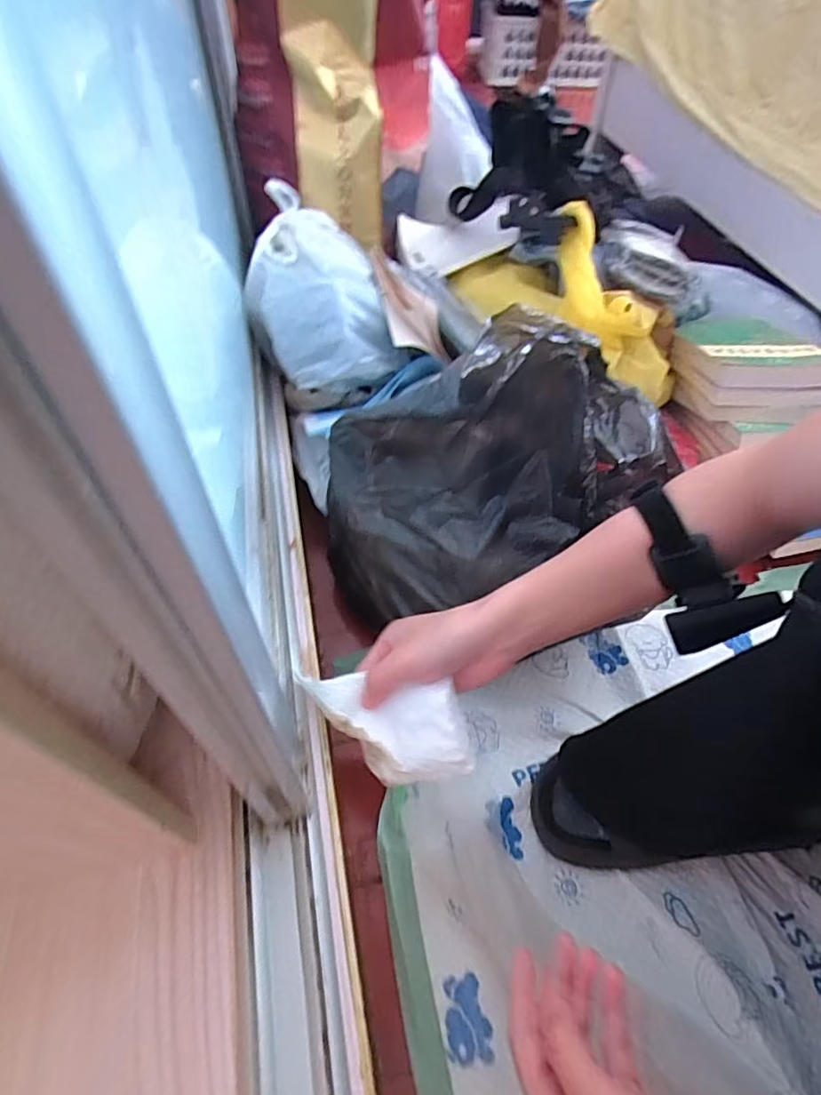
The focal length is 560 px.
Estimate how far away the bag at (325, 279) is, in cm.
63.1
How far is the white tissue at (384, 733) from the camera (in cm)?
38.4
